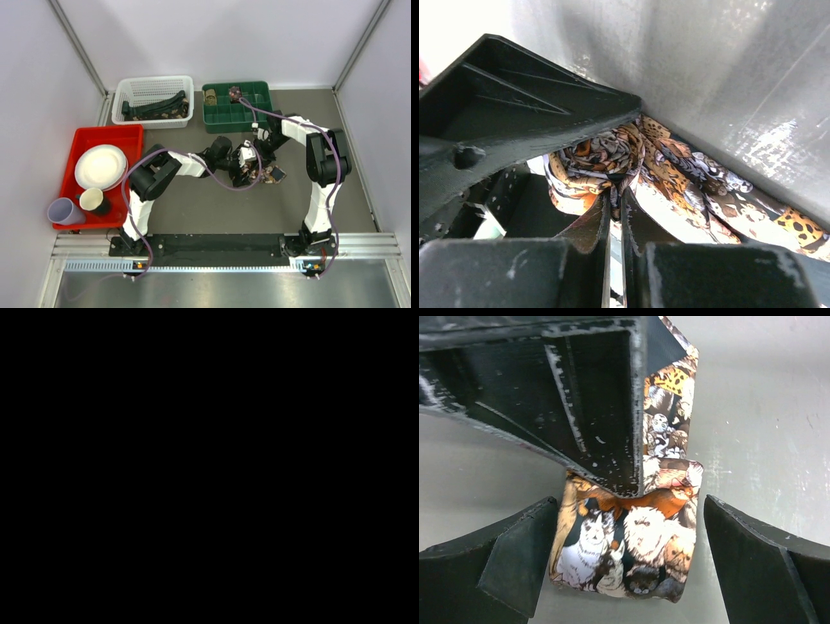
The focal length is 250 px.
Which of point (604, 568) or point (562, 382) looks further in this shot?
point (604, 568)

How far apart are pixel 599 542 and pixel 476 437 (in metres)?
0.109

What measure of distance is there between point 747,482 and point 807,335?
0.442ft

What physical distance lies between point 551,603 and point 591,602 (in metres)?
0.023

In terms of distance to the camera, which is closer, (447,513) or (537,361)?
(537,361)

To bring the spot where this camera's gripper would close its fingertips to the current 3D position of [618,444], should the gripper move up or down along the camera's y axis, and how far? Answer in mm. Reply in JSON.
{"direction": "up", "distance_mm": 29}

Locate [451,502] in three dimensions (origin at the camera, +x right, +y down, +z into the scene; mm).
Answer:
(-106, 19, 150)

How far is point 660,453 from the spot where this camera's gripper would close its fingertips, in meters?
0.035

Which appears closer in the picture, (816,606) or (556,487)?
(816,606)

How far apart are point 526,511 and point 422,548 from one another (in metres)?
0.080

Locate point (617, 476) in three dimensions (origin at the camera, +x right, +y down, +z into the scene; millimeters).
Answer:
(-4, 3, 110)

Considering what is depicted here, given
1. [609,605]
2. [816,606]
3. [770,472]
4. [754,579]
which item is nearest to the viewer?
[816,606]

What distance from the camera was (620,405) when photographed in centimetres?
8.1

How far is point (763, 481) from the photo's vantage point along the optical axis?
6.57 inches

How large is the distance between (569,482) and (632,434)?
0.049 metres

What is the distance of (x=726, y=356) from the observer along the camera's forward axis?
0.187m

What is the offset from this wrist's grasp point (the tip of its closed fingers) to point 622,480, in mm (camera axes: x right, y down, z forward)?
(-3, -15, -38)

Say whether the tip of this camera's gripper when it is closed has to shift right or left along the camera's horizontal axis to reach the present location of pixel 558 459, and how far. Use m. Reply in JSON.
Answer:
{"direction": "left", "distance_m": 0.029}

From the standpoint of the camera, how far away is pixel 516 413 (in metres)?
0.082

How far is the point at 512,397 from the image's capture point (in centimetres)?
7.7

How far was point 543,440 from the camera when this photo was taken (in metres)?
0.092

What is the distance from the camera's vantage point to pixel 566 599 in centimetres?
14.2

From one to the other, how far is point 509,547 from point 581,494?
1.59 inches

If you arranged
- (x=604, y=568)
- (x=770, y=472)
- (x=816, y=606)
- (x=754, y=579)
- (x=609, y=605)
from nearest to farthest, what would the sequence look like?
(x=816, y=606), (x=754, y=579), (x=604, y=568), (x=609, y=605), (x=770, y=472)

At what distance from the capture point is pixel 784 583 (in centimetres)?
7.0

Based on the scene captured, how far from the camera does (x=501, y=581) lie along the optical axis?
8.6cm

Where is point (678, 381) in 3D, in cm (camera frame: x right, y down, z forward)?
(3.4, -6.0, 16.9)
